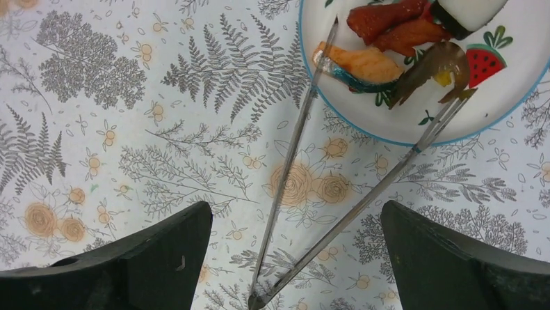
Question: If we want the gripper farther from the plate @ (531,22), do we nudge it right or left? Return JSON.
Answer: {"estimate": "left"}

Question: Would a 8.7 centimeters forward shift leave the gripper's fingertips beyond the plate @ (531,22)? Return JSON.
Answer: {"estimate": false}

